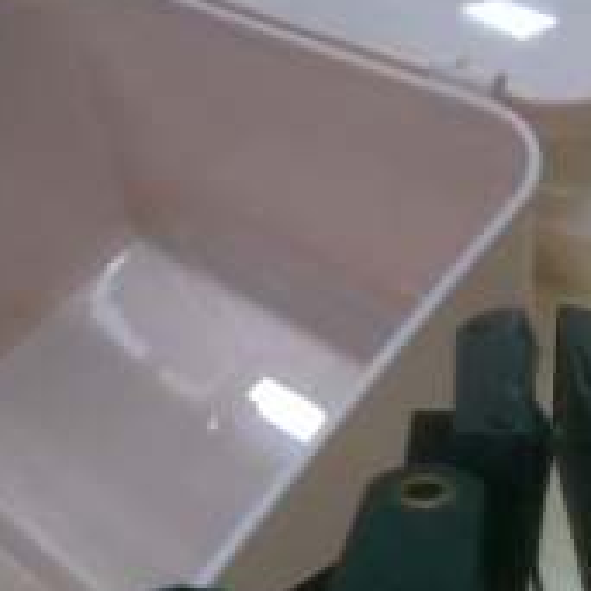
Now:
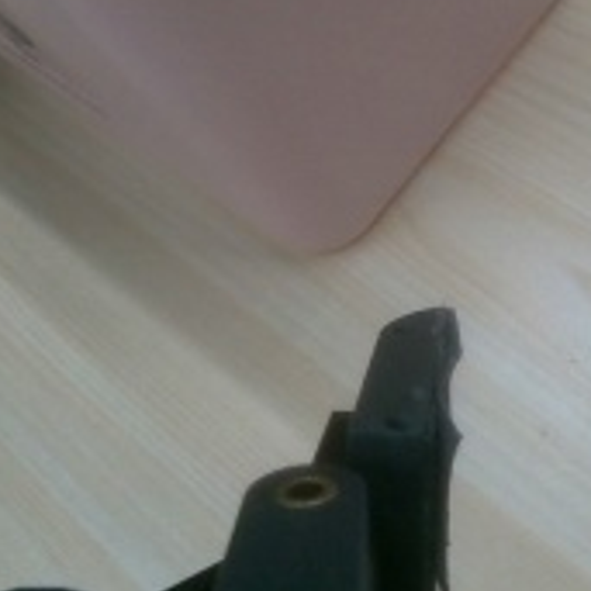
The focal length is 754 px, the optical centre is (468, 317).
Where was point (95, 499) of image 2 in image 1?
out of view
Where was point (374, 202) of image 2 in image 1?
out of view
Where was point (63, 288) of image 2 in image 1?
out of view
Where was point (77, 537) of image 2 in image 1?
out of view
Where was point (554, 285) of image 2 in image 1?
out of view
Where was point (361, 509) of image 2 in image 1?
on the gripper
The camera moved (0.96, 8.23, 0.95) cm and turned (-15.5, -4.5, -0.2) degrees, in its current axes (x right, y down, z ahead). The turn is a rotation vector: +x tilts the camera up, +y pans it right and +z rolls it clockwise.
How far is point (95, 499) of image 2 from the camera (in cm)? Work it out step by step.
In image 1: out of view, so can't triangulate
Depth by eye ~ 22.5 cm
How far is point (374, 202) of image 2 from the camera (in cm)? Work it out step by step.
In image 1: out of view, so can't triangulate
Depth by eye ~ 23.2 cm
